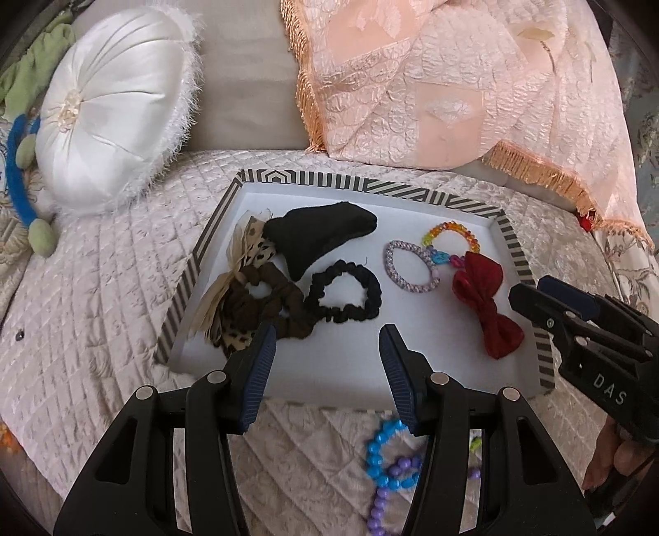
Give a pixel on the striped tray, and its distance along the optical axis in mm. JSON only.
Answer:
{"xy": [194, 272], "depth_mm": 186}

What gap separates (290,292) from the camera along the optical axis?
0.187 m

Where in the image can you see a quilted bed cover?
(103, 297)

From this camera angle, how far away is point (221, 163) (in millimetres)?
333

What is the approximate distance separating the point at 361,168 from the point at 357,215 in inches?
5.50

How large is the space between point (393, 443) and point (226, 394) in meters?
0.133

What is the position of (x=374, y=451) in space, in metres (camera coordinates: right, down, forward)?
(0.032, 0.119, 0.135)

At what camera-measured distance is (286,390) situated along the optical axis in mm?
162

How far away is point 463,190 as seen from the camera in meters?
0.314

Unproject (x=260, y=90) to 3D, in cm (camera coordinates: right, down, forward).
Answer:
(-10.0, -27.4, 30.7)

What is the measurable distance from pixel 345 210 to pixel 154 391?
198mm

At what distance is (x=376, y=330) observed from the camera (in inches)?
7.49

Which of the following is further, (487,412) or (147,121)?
(147,121)

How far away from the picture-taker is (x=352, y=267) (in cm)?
21.3

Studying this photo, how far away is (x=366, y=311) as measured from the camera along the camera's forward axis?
0.189 m

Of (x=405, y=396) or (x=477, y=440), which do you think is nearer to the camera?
(x=405, y=396)

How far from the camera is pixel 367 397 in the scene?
162 millimetres

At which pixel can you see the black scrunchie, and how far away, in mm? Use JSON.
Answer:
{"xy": [344, 297], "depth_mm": 205}

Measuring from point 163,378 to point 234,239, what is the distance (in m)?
0.130

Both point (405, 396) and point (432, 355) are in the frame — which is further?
point (432, 355)
